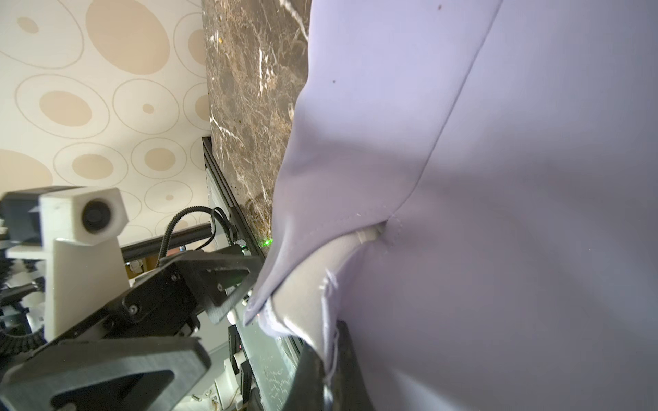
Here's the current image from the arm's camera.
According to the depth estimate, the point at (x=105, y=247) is 15.8 centimetres from the camera.
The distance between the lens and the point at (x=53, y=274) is 13.0 centimetres.
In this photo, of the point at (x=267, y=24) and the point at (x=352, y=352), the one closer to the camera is the point at (x=352, y=352).
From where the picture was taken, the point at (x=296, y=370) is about 6.9 centimetres away.
